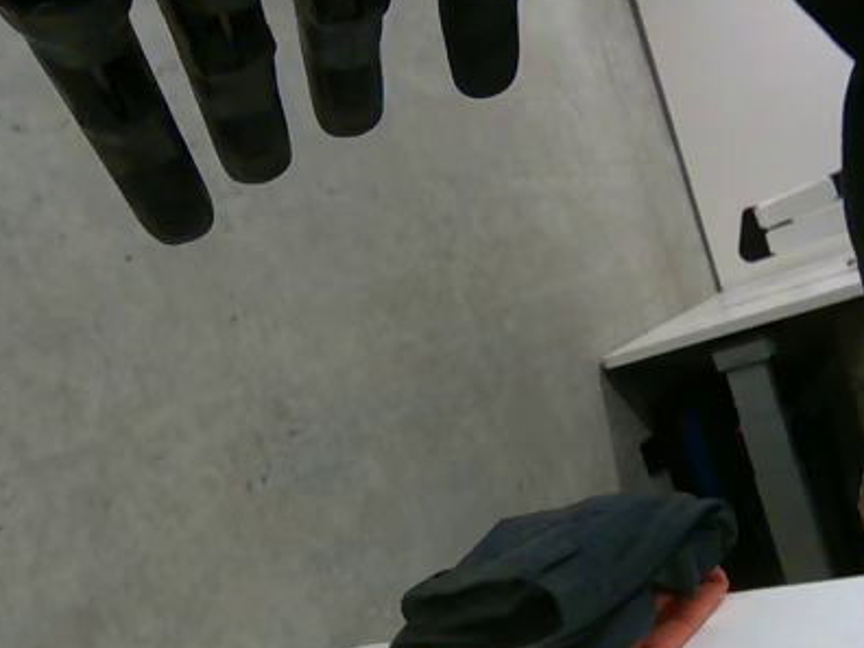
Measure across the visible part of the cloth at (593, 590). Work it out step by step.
Physical span ≈ 21.8 cm
Edges: (411, 590), (694, 590)
Span in the image = 694 − 411 = 283 px
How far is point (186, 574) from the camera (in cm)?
82.0
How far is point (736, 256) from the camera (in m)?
2.564
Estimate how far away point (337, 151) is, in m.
1.167
